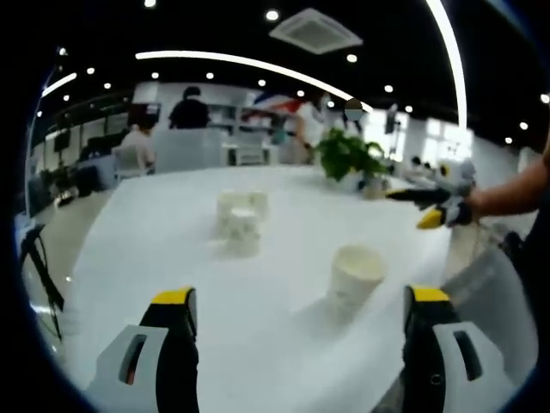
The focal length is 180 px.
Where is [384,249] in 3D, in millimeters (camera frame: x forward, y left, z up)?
(427, -235, -96)

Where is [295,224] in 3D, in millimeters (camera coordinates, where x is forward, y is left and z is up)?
(499, -4, -33)

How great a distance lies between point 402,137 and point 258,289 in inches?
248.41

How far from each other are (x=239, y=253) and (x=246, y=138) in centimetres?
303.8

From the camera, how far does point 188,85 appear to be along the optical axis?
355.2cm

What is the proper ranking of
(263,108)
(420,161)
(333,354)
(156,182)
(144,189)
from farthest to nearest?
(263,108) > (420,161) > (156,182) > (144,189) > (333,354)

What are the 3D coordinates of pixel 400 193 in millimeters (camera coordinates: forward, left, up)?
(321, -214, 37)

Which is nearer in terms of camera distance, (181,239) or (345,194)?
(181,239)

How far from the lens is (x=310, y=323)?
8.64 inches

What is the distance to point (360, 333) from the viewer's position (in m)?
0.204

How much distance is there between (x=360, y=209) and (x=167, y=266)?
0.655m

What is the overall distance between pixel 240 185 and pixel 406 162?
578.3 cm

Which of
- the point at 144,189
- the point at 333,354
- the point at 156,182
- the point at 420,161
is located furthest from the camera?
the point at 420,161

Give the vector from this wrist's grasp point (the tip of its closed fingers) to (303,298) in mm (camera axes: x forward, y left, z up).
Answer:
(140, -18, -84)

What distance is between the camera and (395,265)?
363 millimetres

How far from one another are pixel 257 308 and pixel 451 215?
363 millimetres

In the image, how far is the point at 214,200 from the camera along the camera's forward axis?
0.585 m

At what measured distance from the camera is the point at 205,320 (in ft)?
0.637

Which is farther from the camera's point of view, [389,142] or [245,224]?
[389,142]

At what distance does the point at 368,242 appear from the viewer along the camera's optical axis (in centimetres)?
45.2

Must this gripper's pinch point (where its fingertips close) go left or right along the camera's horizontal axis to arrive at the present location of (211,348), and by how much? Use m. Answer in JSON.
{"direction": "left", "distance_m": 0.096}

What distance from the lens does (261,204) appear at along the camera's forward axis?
1.502 ft

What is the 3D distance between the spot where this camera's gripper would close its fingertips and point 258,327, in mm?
136

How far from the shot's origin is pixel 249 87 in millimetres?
4639

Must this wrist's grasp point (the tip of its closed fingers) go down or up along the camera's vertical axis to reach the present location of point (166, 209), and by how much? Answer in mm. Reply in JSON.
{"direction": "up", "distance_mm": 58}

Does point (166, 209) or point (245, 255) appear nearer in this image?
point (245, 255)

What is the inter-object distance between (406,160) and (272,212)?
5882mm
